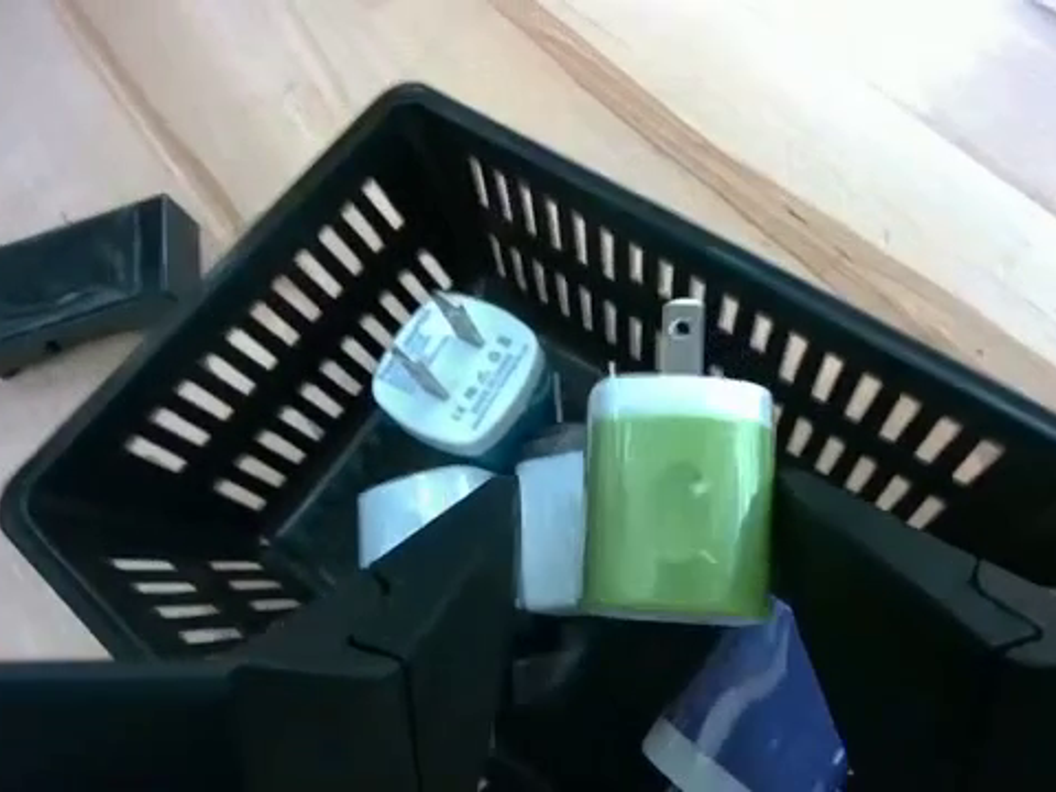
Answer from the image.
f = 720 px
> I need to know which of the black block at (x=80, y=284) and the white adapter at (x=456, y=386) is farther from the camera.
black block
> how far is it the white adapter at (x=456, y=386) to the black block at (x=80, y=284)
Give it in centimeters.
12.6
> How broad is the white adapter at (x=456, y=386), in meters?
0.034
